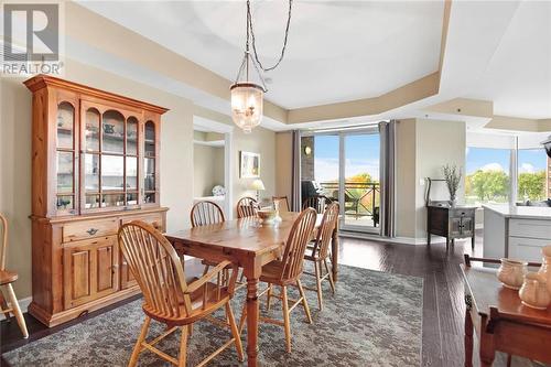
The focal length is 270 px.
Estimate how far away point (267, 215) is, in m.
2.791
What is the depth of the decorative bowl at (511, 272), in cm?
126.2
